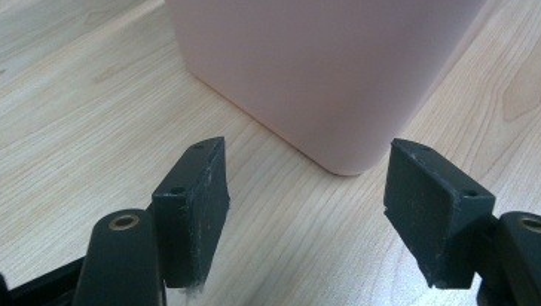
- How far is pixel (378, 189) from where the picture was taken? I need it in cm. Format: JSON
- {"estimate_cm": 18.2}
- Who is nearer to the camera, pixel (277, 128) or pixel (341, 25)? Format: JSON
- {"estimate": "pixel (341, 25)"}
- I'm trying to figure out if pixel (259, 253) or pixel (79, 97) is closer to the camera. Which? Format: JSON
- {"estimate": "pixel (259, 253)"}
